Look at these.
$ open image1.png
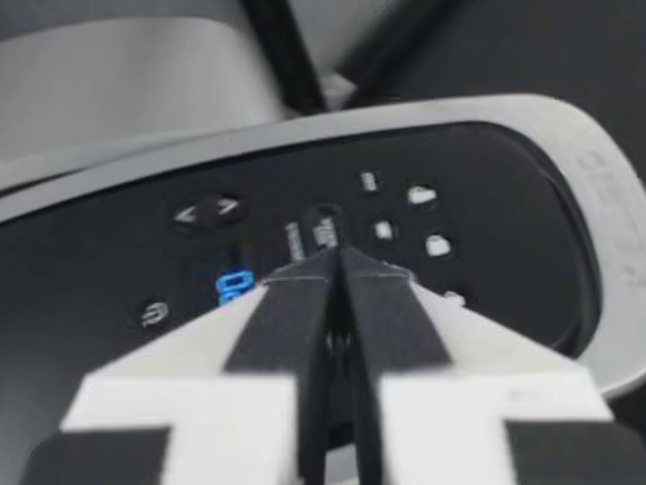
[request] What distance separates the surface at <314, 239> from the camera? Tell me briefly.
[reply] 0.217 metres from the camera.
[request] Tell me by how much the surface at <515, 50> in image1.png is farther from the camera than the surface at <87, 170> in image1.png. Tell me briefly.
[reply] The gap is 0.324 metres.
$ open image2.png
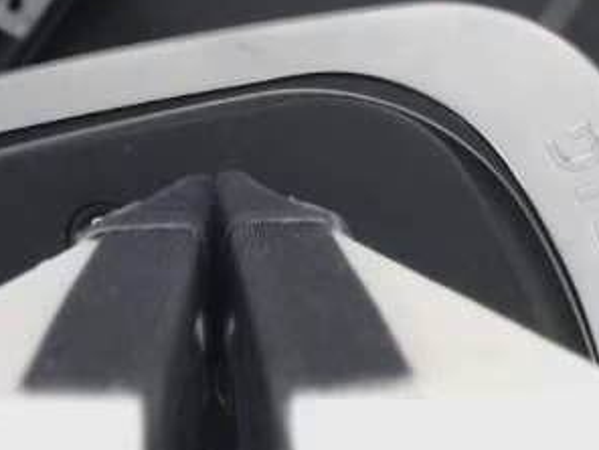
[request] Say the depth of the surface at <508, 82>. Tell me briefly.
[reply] The depth is 0.179 metres.
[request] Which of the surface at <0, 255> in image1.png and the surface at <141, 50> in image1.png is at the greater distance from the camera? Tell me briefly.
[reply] The farther one is the surface at <141, 50> in image1.png.
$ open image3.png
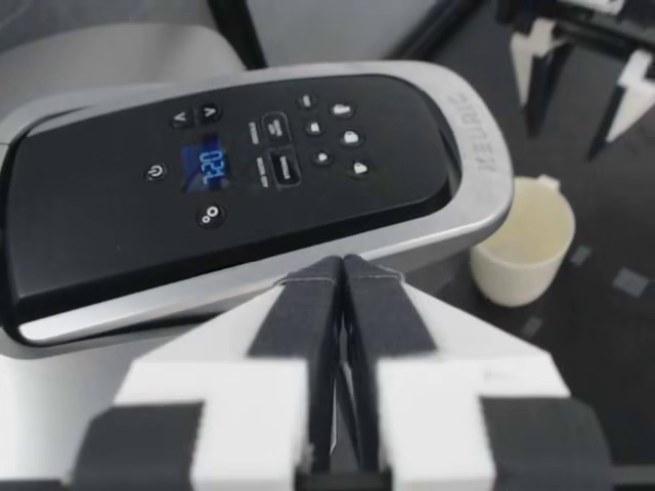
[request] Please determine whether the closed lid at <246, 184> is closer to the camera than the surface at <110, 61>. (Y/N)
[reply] Y
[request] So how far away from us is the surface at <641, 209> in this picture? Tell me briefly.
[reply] The camera is 0.551 metres from the surface at <641, 209>.
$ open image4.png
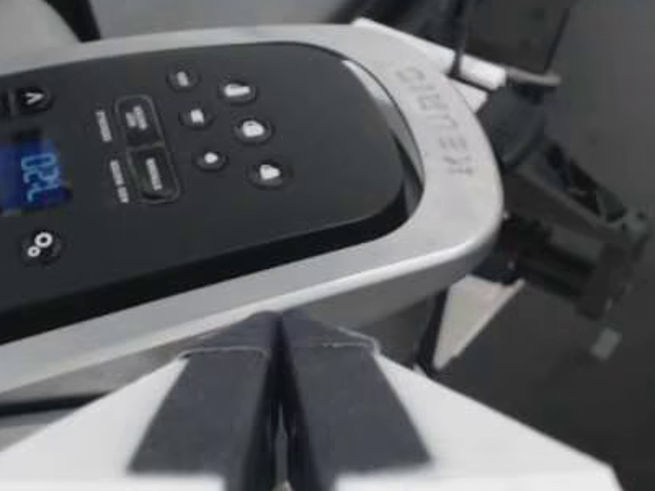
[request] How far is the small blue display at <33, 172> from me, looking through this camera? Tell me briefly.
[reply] I'd estimate 0.263 metres.
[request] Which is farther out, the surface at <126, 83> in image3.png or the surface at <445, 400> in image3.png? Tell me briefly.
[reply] It's the surface at <126, 83> in image3.png.
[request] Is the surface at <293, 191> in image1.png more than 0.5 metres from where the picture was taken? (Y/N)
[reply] N
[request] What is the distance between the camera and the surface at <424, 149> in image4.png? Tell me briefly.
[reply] About 0.283 metres from the camera.
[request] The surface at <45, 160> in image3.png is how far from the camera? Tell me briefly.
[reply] That's 0.266 metres.
